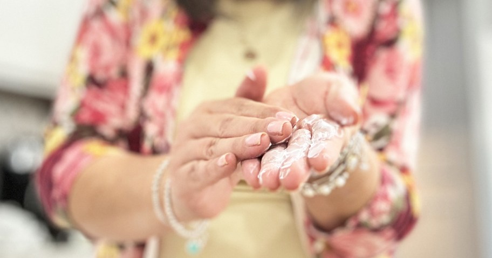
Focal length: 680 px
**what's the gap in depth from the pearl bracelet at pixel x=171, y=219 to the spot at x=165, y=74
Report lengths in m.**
0.134

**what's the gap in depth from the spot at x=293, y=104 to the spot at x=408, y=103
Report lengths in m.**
0.245

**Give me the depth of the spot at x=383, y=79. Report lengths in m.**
0.588

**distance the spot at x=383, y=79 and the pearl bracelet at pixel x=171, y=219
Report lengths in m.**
0.226

